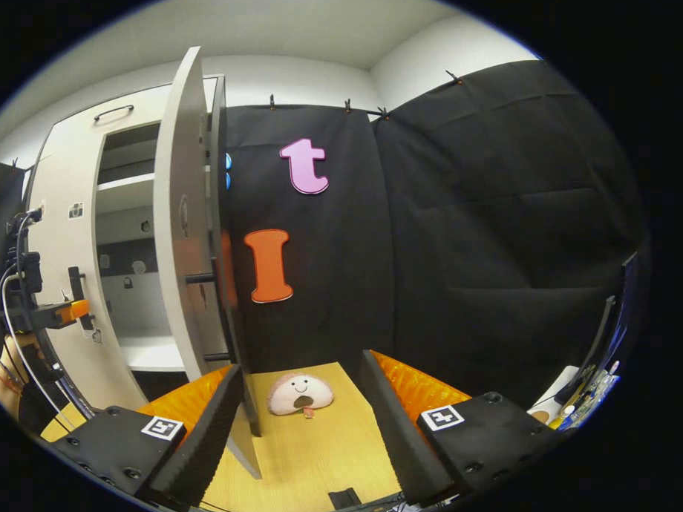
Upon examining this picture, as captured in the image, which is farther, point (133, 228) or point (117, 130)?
point (133, 228)

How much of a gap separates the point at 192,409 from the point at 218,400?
1.5cm

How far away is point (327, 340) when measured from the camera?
0.56 meters

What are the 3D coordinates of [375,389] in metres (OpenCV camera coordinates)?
(0.020, 0.075, 0.102)

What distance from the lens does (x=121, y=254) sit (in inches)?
11.15

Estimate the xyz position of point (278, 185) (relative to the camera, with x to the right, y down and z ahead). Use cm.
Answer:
(-13.6, -18.1, 50.1)

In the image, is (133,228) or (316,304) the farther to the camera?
(316,304)

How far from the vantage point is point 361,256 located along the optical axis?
2.032ft

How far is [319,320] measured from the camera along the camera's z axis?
1.795 feet

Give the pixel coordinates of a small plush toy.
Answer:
[299,394]

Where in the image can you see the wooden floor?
(308,458)

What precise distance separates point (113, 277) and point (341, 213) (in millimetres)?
529

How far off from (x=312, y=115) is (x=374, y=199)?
0.32m

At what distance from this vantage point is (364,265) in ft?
2.05

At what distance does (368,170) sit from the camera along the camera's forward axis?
2.092 feet

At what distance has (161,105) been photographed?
0.21 metres

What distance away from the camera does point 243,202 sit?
462 mm

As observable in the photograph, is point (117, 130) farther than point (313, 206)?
No

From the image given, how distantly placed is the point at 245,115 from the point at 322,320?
2.031 ft
